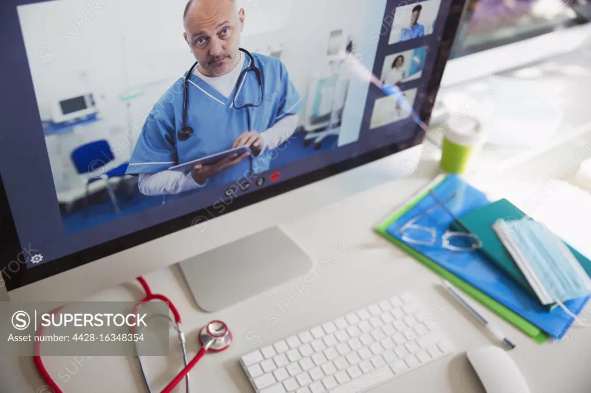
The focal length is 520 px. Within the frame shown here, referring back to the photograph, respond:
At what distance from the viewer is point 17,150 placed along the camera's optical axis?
1.58ft

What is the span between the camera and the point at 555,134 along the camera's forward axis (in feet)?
3.64

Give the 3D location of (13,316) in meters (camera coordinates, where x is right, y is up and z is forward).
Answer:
(-0.36, -0.15, 0.68)

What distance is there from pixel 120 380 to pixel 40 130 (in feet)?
1.03

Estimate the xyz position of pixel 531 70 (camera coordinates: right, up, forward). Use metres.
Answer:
(0.59, 0.32, 1.32)

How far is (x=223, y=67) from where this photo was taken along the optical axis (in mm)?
557

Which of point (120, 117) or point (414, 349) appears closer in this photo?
point (120, 117)

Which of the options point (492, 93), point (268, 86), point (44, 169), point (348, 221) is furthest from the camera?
point (492, 93)

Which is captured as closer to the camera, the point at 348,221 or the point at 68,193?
the point at 68,193

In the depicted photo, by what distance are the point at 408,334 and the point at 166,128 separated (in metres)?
0.41

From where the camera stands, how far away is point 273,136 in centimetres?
65

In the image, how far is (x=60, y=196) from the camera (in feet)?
1.74

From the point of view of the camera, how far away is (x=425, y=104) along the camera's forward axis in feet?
2.57

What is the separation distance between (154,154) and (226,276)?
254 millimetres

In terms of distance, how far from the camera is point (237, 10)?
532 millimetres

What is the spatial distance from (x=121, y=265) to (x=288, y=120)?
26cm

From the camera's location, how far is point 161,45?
0.51 m

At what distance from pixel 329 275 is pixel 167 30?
427mm

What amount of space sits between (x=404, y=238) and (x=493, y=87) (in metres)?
0.57

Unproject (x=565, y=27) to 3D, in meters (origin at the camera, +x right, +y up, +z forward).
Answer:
(0.67, 0.42, 1.30)

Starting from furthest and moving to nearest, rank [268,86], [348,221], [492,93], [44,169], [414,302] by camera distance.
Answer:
[492,93]
[348,221]
[414,302]
[268,86]
[44,169]

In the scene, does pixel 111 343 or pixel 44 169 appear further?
pixel 111 343

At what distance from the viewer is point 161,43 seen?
1.65 feet
